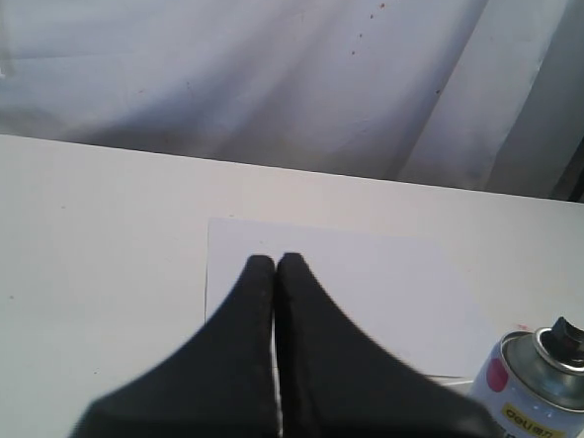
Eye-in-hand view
Operator: Which way is the spray can from the fingertips, left or right, and how far?
a. right: 15.3 cm b. left: 15.3 cm
Robot: a.
Operator: What's the distance to the spray can from the camera position?
a. 29.2 cm b. 15.0 cm
Robot: a.
Operator: In the gripper frame, how far must I translate up or down so I'm aligned with the spray can?
a. down: 14.5 cm b. up: 14.5 cm
Robot: a.
